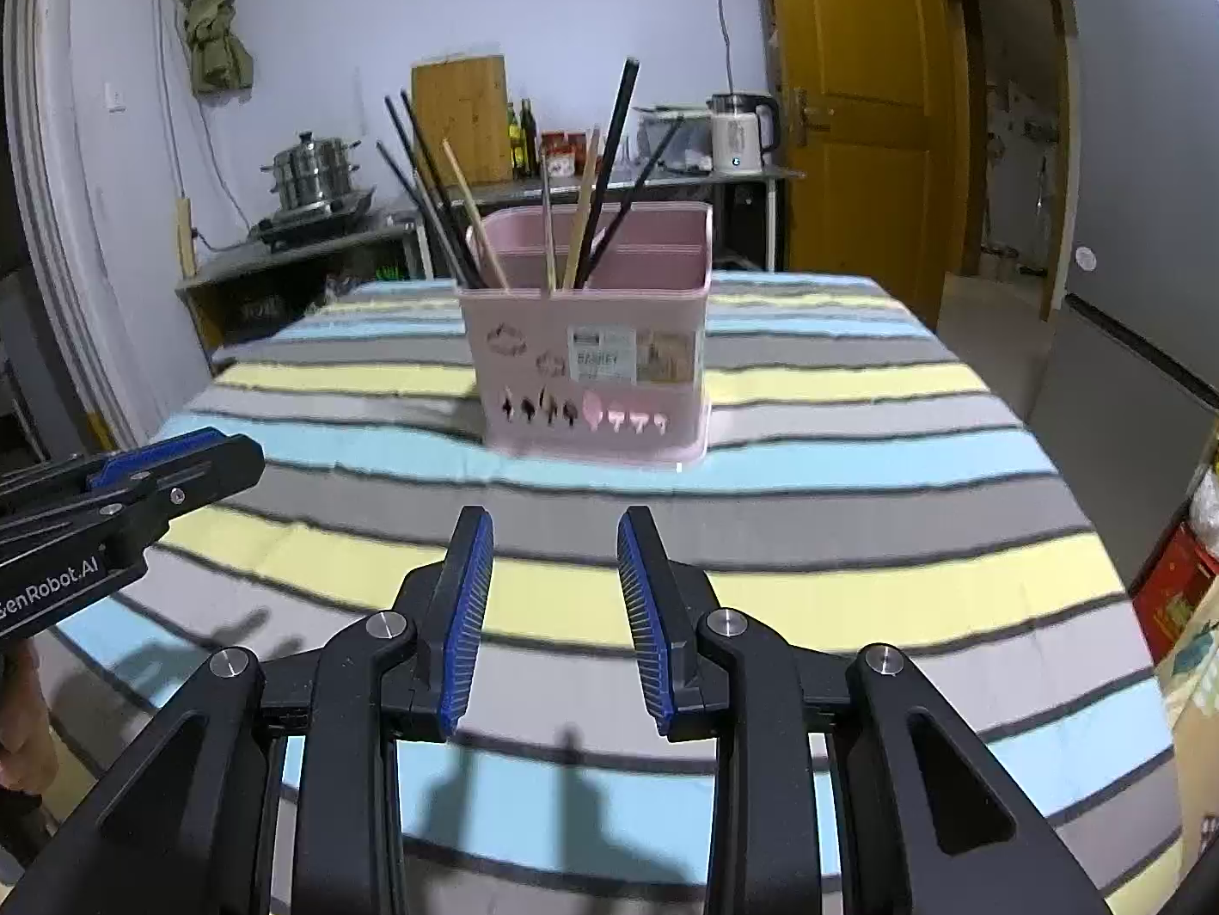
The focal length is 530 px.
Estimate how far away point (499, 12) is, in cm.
142.3
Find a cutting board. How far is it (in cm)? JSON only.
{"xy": [461, 95], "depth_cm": 150.8}
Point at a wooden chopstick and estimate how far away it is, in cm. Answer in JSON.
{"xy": [470, 207], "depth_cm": 31.6}
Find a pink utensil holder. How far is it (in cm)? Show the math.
Location: (595, 374)
Endpoints: (466, 330), (704, 334)
Apparent size = sqrt((704 - 466)**2 + (334 - 330)**2) = 238 px
True size ~ 13.8 cm
Depth = focal length * true size / apparent size = 530 * 13.8 / 238 = 30.7 cm
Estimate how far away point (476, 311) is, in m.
0.304
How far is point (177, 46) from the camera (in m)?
1.108
